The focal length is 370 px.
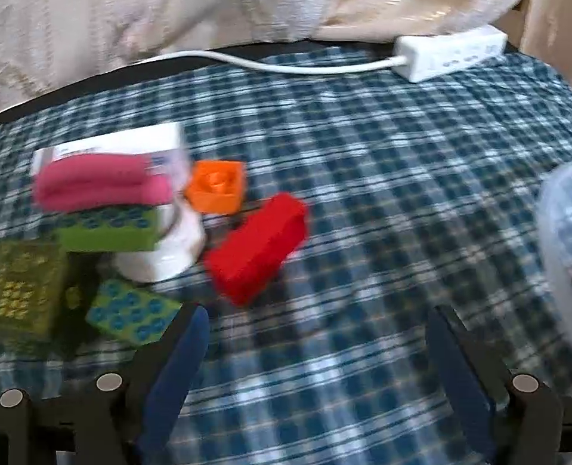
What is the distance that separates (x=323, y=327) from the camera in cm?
19.3

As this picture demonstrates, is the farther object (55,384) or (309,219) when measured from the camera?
(309,219)

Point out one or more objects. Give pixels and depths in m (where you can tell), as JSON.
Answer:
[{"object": "white round stand", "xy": [165, 256], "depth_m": 0.212}, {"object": "white box", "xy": [117, 145]}, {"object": "white power strip", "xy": [451, 54], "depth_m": 0.346}, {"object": "dark green box", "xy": [22, 295], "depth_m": 0.168}, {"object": "orange block", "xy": [219, 185], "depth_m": 0.232}, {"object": "red brick", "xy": [257, 248], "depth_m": 0.190}]

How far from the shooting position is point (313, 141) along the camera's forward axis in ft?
0.95

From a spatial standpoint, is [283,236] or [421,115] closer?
[283,236]

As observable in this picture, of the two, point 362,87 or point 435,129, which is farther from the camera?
point 362,87

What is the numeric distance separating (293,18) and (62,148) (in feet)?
0.87

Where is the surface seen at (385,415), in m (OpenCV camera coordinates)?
(0.047, 0.092, 0.162)

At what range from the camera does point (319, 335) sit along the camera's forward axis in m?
0.19

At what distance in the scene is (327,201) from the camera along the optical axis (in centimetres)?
24.9

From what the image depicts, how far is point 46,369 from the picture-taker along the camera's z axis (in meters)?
0.17

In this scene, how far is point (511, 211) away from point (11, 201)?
1.353 feet

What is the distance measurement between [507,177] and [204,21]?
0.35 m

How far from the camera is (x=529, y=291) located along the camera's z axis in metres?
0.20

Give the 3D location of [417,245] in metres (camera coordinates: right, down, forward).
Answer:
(0.084, 0.009, 0.224)

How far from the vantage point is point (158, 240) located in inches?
8.09

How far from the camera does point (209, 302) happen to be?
20.4cm

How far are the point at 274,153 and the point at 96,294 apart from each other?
0.17 metres
